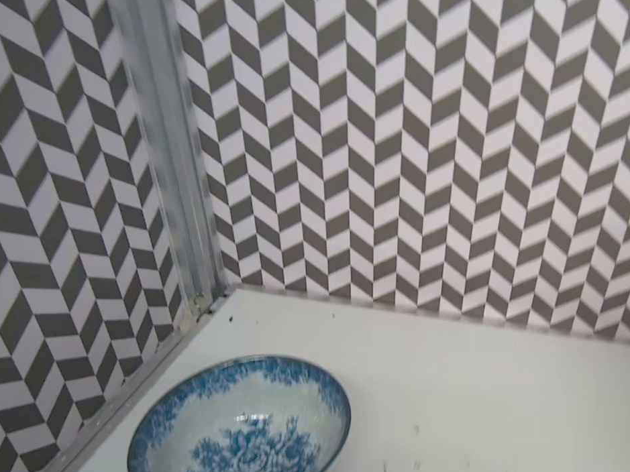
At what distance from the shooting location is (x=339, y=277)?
519 mm

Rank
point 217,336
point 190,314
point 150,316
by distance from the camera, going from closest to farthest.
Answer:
point 217,336
point 150,316
point 190,314

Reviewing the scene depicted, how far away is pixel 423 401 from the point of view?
0.349 meters

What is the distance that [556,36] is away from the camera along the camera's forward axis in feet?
1.184

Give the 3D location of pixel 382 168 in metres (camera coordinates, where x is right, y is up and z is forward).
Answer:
(0.071, 0.061, 0.455)

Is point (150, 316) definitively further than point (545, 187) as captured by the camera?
Yes

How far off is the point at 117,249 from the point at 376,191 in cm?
24.4

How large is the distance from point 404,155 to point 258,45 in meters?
0.159

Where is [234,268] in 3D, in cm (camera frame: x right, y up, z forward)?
(-8.6, -3.9, 56.6)

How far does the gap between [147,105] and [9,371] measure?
0.771 ft

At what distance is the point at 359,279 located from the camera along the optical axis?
511 millimetres

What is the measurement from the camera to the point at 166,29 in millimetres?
466

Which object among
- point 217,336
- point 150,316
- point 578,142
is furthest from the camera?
point 150,316

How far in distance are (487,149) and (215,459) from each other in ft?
1.082

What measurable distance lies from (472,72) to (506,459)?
30.6 cm

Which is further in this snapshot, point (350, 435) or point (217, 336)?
point (217, 336)

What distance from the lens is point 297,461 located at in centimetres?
31.4

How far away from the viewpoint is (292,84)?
1.494 feet

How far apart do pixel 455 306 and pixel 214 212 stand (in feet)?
0.926

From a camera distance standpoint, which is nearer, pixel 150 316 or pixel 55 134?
pixel 55 134

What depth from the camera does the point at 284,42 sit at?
44.4 centimetres

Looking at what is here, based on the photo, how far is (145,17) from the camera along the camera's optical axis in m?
0.458

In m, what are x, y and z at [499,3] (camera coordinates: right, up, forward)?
(0.155, 0.182, 0.370)
